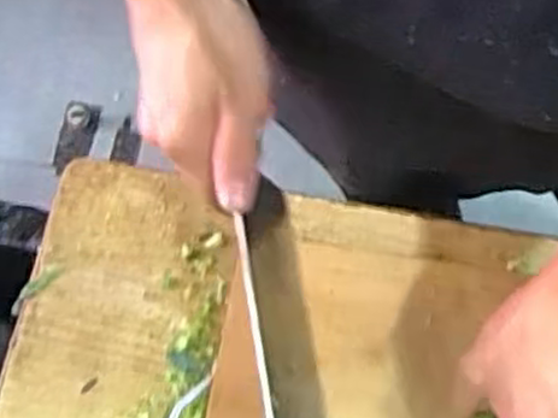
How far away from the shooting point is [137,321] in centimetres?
57.3

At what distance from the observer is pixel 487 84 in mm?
420

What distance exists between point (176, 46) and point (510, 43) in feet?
0.525

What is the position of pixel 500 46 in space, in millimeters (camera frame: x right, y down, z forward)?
(102, -74, 379)

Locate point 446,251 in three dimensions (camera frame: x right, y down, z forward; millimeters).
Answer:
(113, 28, 562)

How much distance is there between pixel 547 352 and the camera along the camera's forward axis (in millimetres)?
401

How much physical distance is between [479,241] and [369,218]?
75 mm

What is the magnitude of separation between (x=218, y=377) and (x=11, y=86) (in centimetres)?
105.0

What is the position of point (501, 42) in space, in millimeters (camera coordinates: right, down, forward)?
(102, -76, 376)

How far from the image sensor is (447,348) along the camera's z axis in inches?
20.65

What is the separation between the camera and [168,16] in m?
0.415

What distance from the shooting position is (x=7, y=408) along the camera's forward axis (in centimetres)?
56.1

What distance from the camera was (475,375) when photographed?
42.3 centimetres

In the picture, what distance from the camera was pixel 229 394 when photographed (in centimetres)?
53.3

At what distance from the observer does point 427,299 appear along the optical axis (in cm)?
54.1
